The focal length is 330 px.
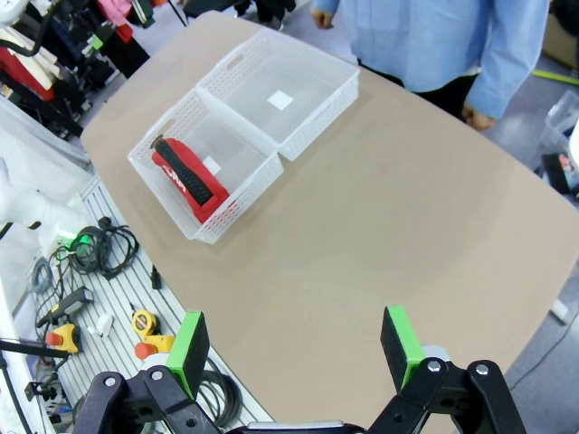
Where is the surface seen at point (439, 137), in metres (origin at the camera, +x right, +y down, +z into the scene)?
(0.268, -0.155, 0.535)

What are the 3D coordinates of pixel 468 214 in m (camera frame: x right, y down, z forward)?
(0.287, -0.015, 0.478)

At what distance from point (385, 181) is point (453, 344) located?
0.287 m

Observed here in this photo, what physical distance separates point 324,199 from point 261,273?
0.166 meters

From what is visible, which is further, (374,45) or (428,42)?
(374,45)

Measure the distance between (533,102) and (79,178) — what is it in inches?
112.73

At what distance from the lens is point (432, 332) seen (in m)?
0.438

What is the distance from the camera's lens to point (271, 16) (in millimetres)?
2085

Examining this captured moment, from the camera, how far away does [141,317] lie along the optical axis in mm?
704

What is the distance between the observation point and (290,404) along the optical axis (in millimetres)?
460

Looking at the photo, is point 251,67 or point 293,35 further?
point 293,35

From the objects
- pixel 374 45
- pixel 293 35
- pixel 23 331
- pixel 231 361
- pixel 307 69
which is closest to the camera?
pixel 231 361

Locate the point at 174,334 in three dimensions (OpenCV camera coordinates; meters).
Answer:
(-0.273, 0.262, 0.715)

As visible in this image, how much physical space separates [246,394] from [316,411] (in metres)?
0.220

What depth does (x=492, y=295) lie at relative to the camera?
426 millimetres

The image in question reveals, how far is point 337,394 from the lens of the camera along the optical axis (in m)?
0.446

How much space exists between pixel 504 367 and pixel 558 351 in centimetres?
110.7

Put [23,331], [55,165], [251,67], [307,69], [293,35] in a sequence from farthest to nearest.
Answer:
1. [293,35]
2. [55,165]
3. [23,331]
4. [251,67]
5. [307,69]

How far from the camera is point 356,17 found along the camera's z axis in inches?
22.90

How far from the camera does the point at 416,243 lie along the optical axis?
0.490m

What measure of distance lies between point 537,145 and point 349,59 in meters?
1.211

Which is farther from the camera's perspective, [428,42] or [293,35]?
[293,35]

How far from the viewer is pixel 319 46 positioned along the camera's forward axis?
1953mm
